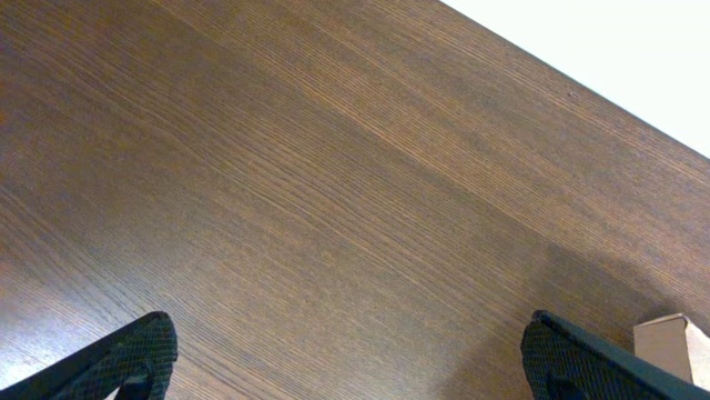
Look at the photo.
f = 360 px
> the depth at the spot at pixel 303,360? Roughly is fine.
About 33 cm.
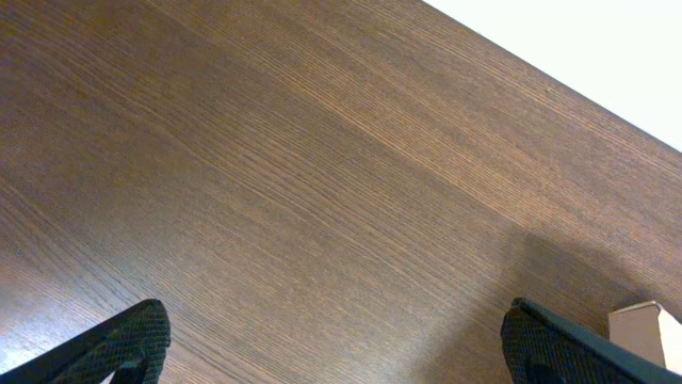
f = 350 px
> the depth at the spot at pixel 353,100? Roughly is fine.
About 35 cm.
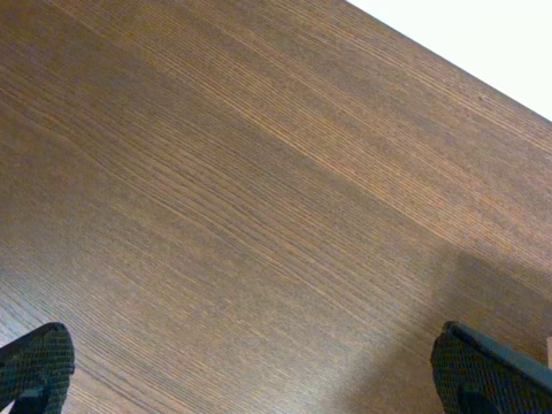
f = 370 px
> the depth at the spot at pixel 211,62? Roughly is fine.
About 35 cm.
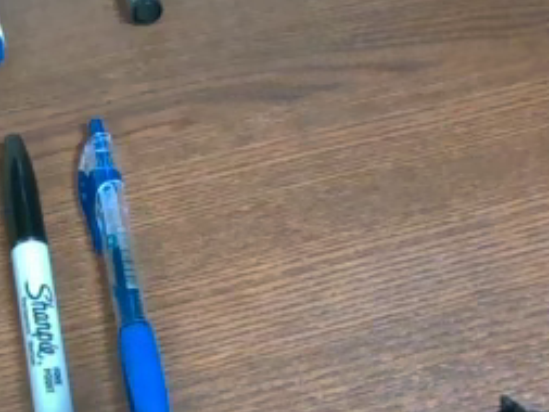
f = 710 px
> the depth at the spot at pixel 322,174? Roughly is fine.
About 26 cm.
